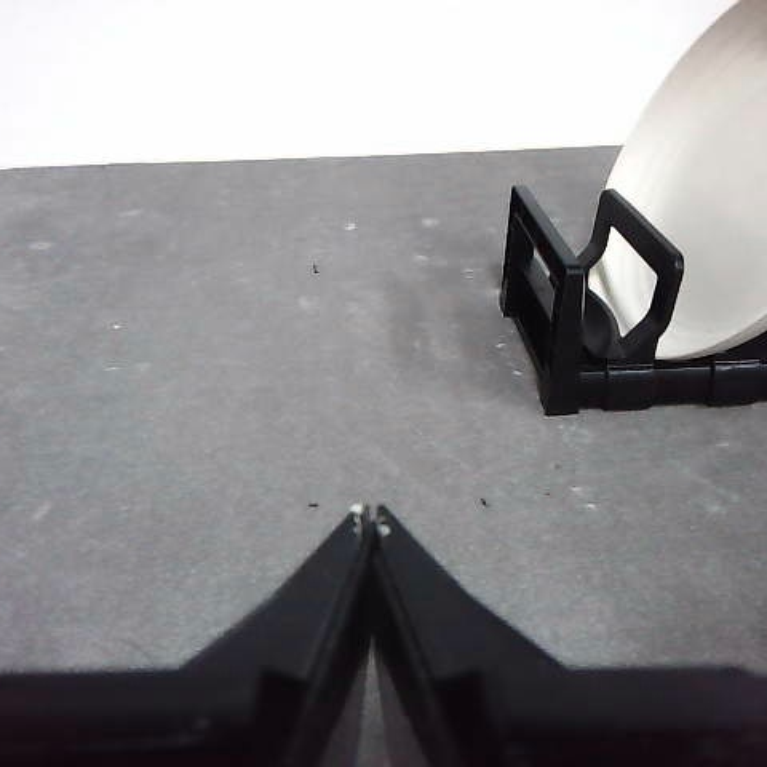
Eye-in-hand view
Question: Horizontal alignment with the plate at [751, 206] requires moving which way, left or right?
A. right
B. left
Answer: A

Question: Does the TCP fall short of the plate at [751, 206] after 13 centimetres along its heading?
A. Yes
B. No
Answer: A

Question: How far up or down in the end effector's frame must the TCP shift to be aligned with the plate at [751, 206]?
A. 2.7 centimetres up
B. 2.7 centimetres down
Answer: A

